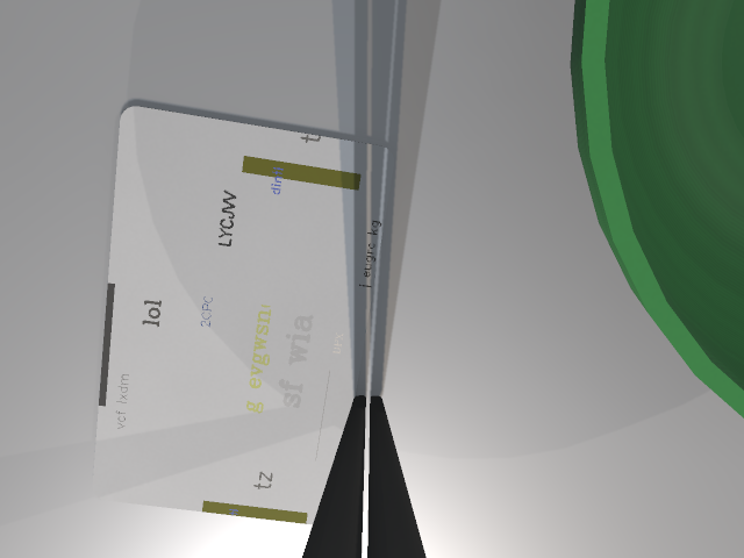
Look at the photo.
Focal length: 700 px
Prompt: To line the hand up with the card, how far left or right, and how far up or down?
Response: To line the gripper up with the card, it should move 0.028 m to the left and 0.021 m up.

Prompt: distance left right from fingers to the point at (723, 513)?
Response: The left-right offset of the point at (723, 513) with respect to the end effector is 0.083 m to the right.

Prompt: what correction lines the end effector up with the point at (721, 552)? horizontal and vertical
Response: For the TCP to aim directly at the point at (721, 552), the required in-plane correction is 0.084 m to the right and 0.040 m down.

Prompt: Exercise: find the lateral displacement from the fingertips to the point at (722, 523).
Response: The horizontal offset in the image from the tool tip to the point at (722, 523) is 0.083 m to the right.

